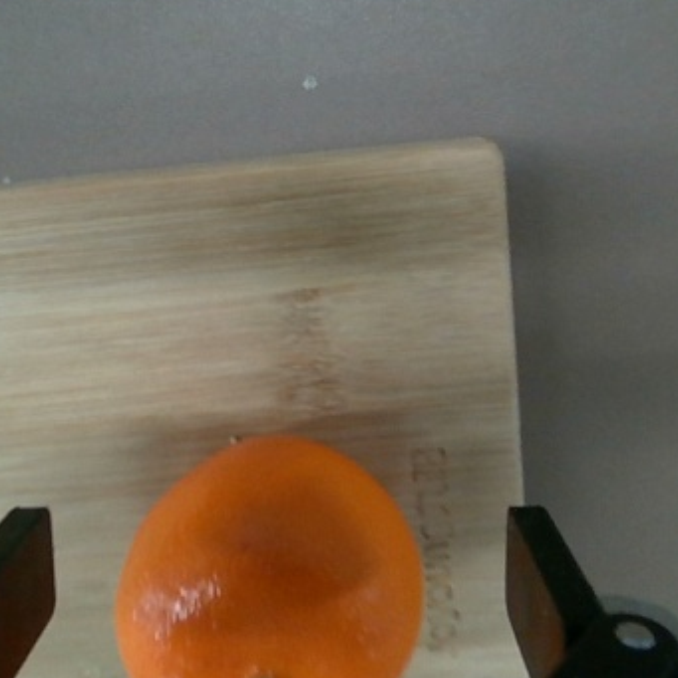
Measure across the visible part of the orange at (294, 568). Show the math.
True size: about 6.9 cm
Endpoints: (124, 568), (422, 568)
Size in the image = 422 - 124 = 298 px
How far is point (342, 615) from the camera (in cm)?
15.9
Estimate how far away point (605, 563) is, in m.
0.24
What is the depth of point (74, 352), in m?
0.21
